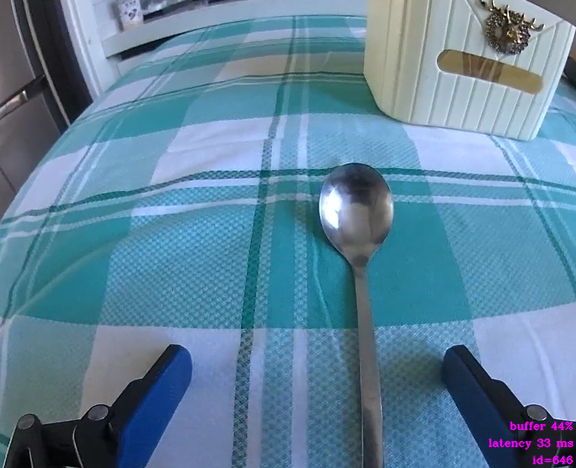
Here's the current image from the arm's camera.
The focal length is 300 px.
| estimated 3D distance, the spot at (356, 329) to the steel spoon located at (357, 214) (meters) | 0.05 |
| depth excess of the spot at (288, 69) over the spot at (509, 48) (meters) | 0.16 |
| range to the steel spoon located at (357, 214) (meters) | 0.14 |
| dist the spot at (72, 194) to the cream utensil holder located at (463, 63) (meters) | 0.31 |
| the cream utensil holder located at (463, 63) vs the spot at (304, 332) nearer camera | spot at (304, 332) |
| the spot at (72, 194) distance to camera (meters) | 0.20 |
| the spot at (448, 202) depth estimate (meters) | 0.15 |
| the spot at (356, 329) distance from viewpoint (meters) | 0.11 |
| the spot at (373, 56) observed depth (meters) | 0.22 |
